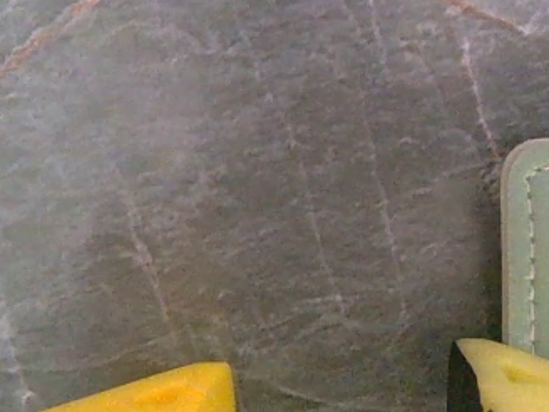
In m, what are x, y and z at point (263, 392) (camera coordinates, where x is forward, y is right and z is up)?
(0.099, -0.001, -0.027)

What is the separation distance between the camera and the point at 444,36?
0.085 meters

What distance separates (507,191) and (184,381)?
1.96 inches

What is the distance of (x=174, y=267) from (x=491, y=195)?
1.79 inches

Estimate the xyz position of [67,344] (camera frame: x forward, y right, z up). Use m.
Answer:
(0.097, -0.029, -0.019)

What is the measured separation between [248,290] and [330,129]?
25 millimetres

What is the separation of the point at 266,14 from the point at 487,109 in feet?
0.108

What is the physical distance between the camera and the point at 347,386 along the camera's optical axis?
3.89 inches

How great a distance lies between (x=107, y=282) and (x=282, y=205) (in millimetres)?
26

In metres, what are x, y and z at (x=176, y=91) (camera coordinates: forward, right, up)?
(0.088, -0.013, 0.015)

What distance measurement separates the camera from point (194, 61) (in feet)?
0.284

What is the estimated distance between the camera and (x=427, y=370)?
98 mm

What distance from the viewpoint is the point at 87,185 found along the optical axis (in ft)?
0.300

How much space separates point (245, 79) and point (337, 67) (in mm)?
12

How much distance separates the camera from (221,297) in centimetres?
9.5

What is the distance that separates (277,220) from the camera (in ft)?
0.303

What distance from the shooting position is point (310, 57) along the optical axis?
8.6cm

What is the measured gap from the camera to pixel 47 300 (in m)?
0.096
